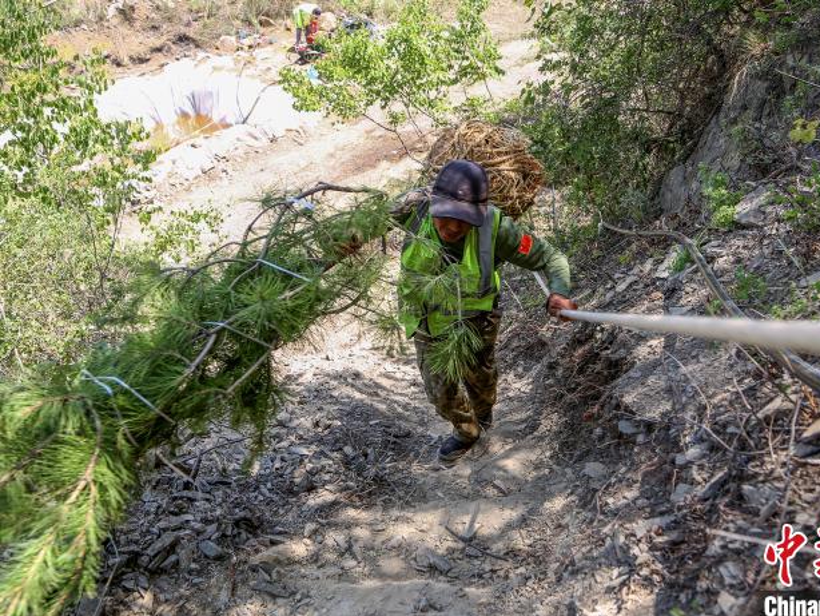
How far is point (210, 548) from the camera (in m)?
3.051
